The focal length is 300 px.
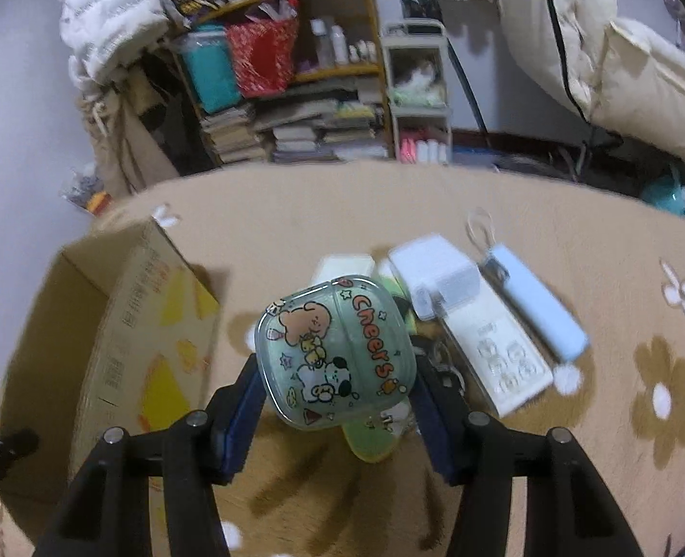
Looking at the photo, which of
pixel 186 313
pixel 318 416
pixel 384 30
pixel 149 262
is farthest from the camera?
pixel 384 30

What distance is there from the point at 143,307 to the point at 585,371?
1.029 ft

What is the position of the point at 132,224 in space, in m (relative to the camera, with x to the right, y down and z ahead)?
(-0.150, -0.040, 0.172)

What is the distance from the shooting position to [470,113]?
3.372ft

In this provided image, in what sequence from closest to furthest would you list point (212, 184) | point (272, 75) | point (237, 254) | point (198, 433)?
1. point (198, 433)
2. point (237, 254)
3. point (212, 184)
4. point (272, 75)

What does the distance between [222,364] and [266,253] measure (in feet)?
0.393

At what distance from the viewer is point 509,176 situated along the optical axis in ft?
1.069

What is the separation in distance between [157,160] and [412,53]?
1024 millimetres

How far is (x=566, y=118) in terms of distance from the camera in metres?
0.872

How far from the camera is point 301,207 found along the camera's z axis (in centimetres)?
33.4

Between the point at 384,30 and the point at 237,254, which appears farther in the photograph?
the point at 384,30

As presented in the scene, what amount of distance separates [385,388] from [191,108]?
1.262 meters

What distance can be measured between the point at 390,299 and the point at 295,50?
3.172 ft

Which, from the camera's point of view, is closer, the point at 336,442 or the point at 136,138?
the point at 336,442

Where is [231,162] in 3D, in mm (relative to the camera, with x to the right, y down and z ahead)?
(-436, -462, 1059)

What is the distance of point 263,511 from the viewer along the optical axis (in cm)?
15.1

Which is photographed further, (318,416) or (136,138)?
(136,138)

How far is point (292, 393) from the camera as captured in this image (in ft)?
0.317

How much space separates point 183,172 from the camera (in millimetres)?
1063

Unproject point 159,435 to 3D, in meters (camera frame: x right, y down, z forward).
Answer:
(-0.053, 0.045, 0.065)

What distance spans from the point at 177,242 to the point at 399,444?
1.086 ft

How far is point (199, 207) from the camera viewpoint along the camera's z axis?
0.375 meters

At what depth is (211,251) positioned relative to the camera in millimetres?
309
